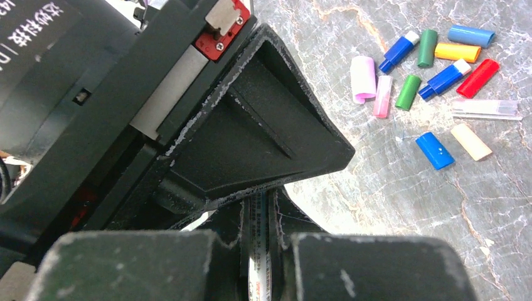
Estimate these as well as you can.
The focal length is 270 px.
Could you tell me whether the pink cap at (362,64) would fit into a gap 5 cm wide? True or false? True
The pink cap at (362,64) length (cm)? 4.6 cm
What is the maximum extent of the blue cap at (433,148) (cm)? 3.1 cm
